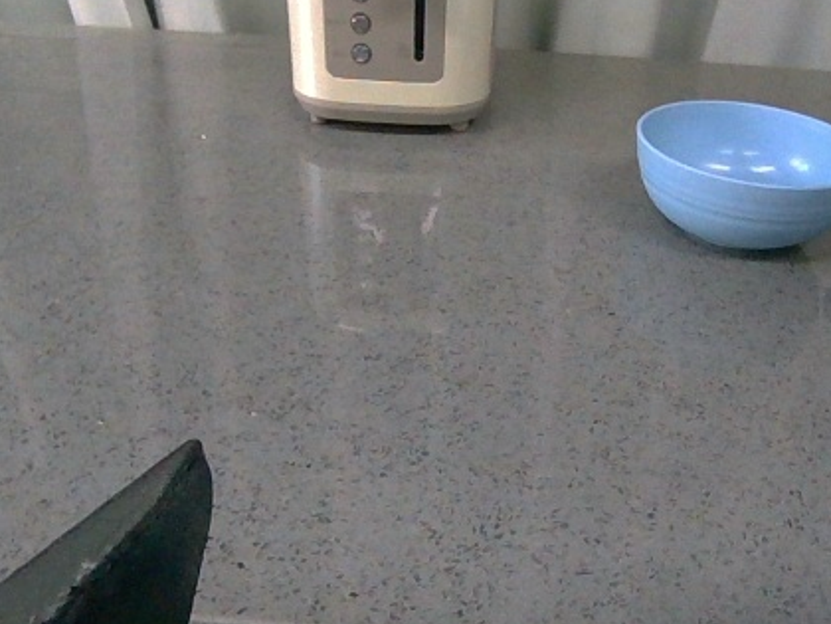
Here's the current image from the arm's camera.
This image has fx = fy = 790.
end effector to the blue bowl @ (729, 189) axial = 11.9 in
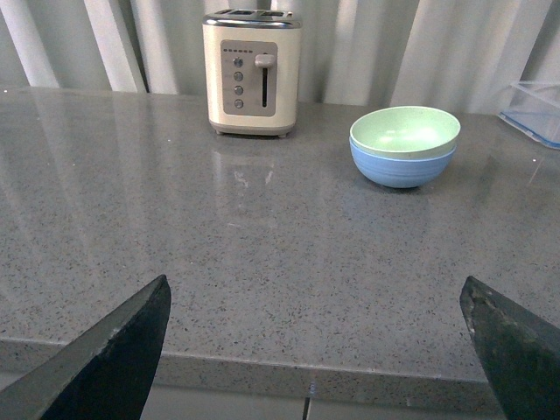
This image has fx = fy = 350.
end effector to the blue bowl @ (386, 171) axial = 12.6 in
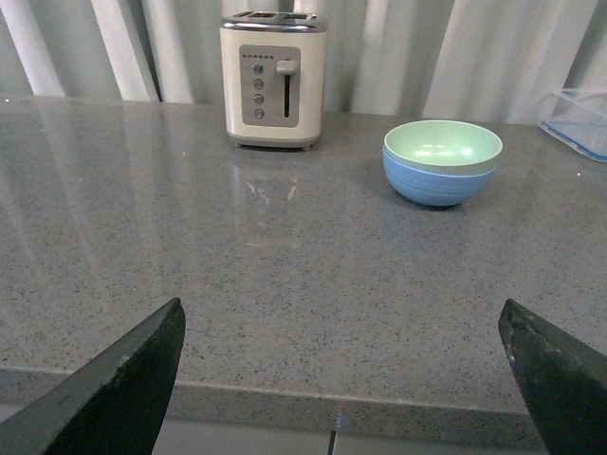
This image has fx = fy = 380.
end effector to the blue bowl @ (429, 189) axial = 12.2 in
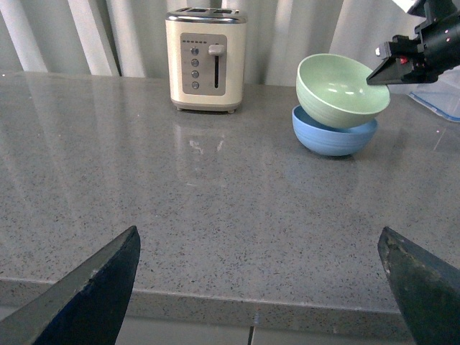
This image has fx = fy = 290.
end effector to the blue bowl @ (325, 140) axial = 12.2 in
